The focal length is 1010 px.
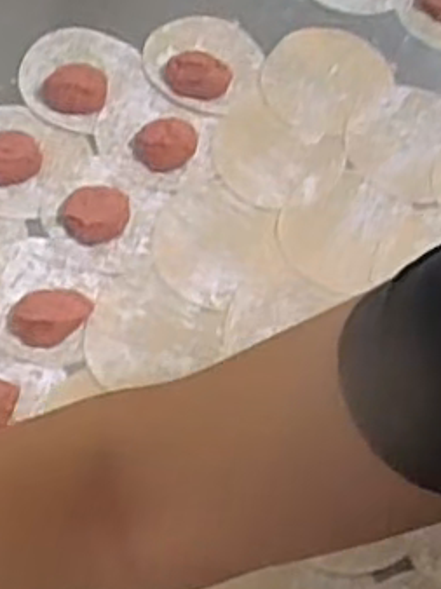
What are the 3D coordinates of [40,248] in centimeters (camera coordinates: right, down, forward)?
(-10.6, -2.7, 59.2)

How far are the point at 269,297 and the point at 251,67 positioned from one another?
156mm

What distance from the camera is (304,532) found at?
32.7 centimetres

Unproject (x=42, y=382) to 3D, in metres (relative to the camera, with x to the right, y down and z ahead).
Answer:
(-0.099, 0.049, 0.563)

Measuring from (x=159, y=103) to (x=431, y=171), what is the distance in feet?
0.570

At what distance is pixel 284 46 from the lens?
645 mm

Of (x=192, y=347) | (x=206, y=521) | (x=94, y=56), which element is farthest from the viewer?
(x=94, y=56)

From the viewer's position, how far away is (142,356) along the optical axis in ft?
1.867

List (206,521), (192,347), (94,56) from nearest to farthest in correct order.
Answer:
(206,521), (192,347), (94,56)

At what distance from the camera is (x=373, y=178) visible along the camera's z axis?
0.615m

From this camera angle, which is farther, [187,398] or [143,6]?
[143,6]

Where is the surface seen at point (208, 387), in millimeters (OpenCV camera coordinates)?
(-4, 31, 341)

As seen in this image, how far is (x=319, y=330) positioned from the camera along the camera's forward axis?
328 mm

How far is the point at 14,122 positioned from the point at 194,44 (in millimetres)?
126

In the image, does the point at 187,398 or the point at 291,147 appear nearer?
the point at 187,398

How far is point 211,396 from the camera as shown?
33.8 centimetres

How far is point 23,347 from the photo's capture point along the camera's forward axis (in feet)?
1.864

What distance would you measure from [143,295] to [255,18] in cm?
21.3

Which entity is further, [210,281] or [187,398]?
[210,281]

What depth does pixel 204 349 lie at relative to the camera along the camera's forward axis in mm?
571

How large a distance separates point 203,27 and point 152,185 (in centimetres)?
12.2

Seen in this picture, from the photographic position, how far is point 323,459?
32.3 centimetres

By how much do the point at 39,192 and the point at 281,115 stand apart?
158 mm
